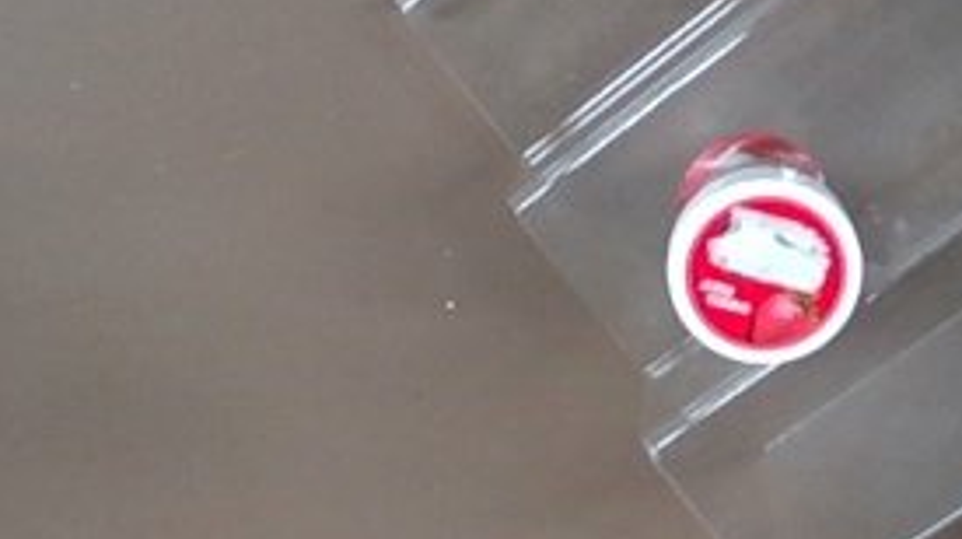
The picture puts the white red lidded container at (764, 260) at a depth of 37.8 cm.
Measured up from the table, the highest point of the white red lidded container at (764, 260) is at 17.0 cm.
